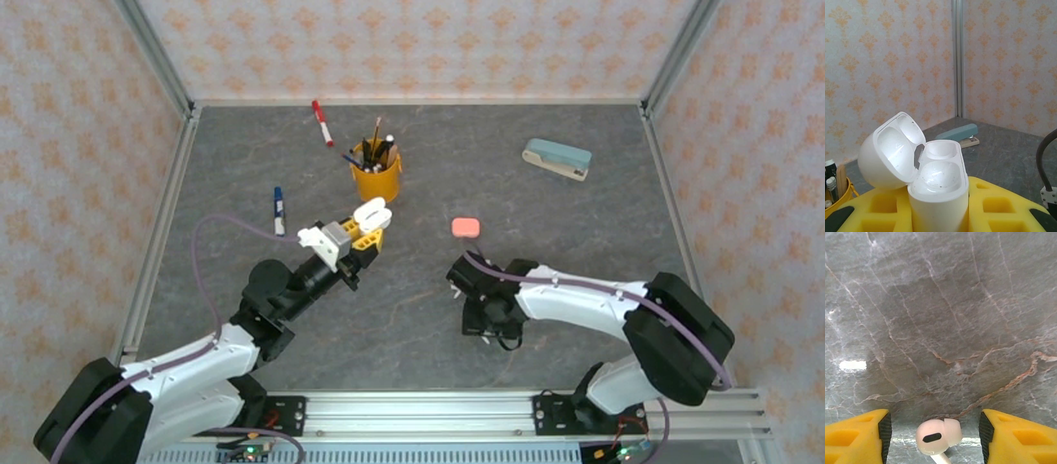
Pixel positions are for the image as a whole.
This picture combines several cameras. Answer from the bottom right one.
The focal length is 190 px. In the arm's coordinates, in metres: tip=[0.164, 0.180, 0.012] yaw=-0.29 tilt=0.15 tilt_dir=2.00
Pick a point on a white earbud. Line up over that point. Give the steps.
White earbud: pixel (940, 432)
Going straight down, the gripper lands at: (935, 417)
Error right in the image ≈ 0.002 m
Error up in the image ≈ 0.000 m
Image right, in the arm's axes = (cos(yaw), sin(yaw)) = (cos(-0.29), sin(-0.29)) = (0.958, -0.286)
Image up, in the arm's axes = (-sin(yaw), cos(yaw)) = (0.286, 0.958)
Move = error right × image right + error up × image up = 0.002 × (0.958, -0.286) + 0.000 × (0.286, 0.958) = (0.002, -0.001) m
Target = tip + move = (0.164, 0.180) + (0.002, -0.001) = (0.166, 0.179) m
Distance to move = √(0.002² + (-0.001)²) = 0.002 m
Already lined up (within 0.02 m)? 0.002 < 0.02, so yes
